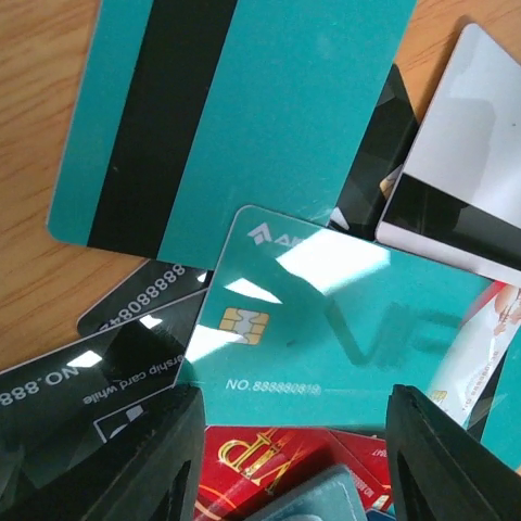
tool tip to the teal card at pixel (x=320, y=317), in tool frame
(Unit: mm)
Right 6 mm, up 13 mm, forward 16 mm
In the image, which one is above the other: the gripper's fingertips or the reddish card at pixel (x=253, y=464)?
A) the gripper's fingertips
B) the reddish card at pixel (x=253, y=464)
A)
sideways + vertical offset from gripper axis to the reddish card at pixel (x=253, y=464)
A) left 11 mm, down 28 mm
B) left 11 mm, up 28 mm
A)
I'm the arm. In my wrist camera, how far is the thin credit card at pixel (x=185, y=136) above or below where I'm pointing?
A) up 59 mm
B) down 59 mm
A)
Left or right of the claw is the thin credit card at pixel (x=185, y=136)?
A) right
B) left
B)
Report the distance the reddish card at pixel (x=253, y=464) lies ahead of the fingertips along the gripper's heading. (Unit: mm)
7 mm
